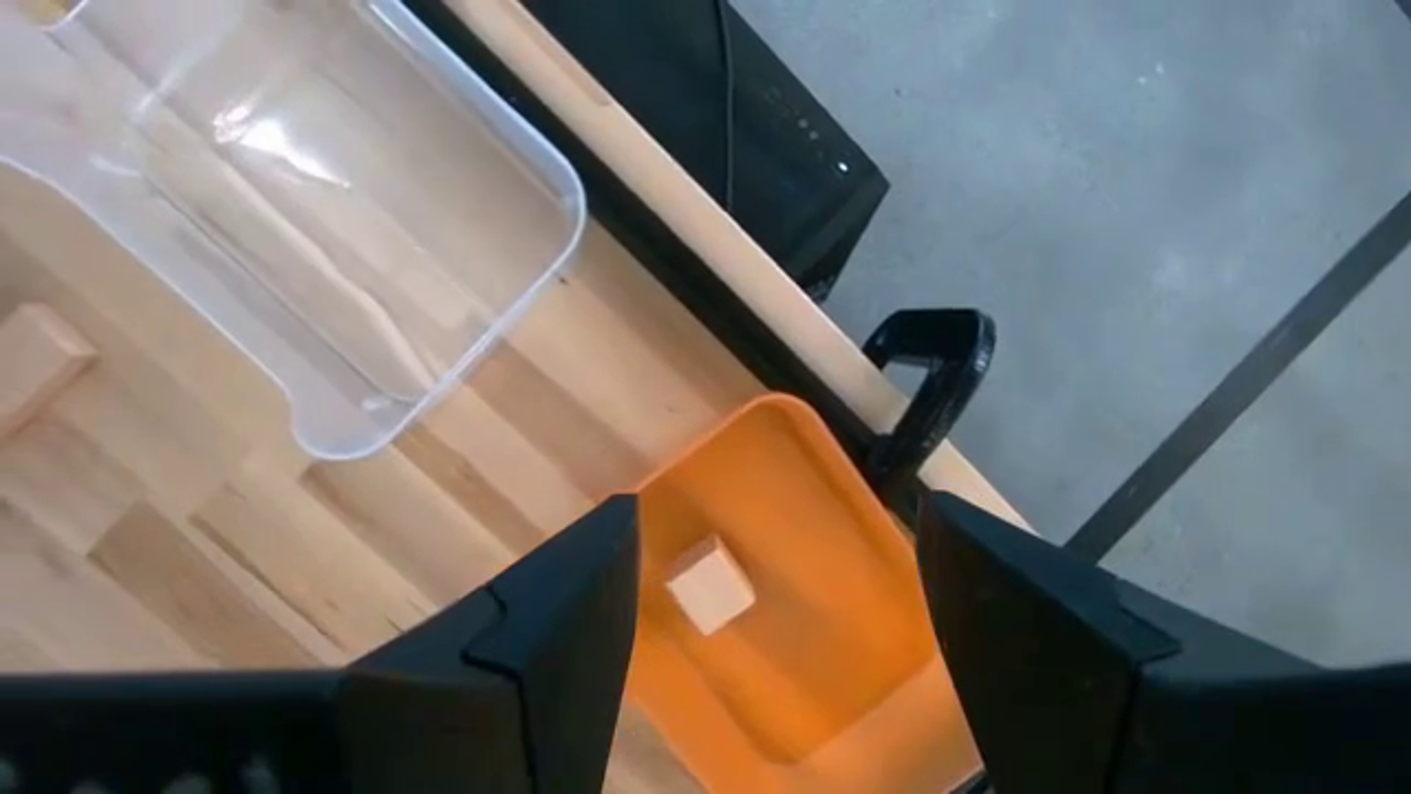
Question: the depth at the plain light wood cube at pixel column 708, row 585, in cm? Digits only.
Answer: 33.4

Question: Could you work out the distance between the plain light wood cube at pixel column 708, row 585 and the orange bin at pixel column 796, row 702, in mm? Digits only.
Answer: 86

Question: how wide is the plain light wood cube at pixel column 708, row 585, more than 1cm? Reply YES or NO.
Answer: YES

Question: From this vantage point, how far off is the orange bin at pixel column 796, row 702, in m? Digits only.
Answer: 0.363

